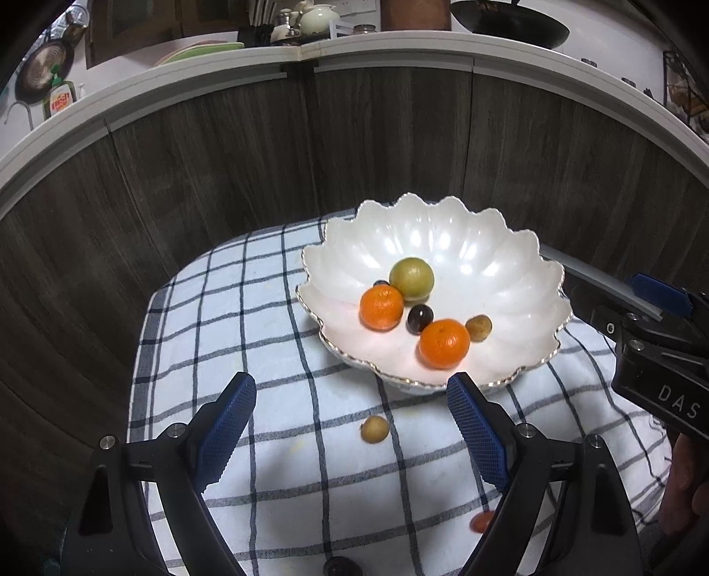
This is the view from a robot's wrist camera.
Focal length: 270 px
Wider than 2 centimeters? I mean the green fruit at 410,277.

yes

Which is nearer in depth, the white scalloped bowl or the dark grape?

the dark grape

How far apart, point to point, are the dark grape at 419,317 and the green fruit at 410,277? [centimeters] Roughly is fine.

4 centimeters

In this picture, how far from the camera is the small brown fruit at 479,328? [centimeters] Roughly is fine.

25 centimeters

